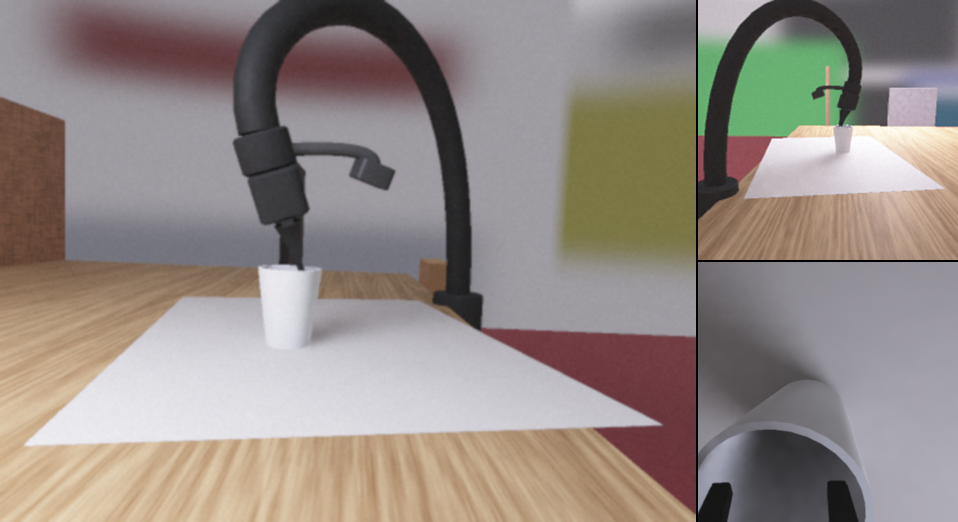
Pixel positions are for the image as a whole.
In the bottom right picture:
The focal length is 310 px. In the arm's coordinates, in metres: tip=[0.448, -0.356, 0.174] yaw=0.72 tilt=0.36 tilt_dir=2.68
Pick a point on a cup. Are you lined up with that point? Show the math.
Cup: pixel (785, 459)
Going straight down, the gripper lands at: (809, 404)
Offset right in the image ≈ -0.013 m
Offset up in the image ≈ -0.030 m
Image right, in the arm's axes = (cos(yaw), sin(yaw)) = (cos(0.72), sin(0.72)) = (0.752, 0.659)
Image up, in the arm's axes = (-sin(yaw), cos(yaw)) = (-0.659, 0.752)
Move = offset right × image right + offset up × image up = -0.013 × (0.752, 0.659) + (-0.030) × (-0.659, 0.752) = (0.010, -0.031) m
New position = tip + move = (0.448, -0.356) + (0.010, -0.031) = (0.458, -0.387) m
Length of the move = √(0.010² + (-0.031)²) = 0.033 m
Lined up (within 0.02 m)? 0.033 ≥ 0.02, so no
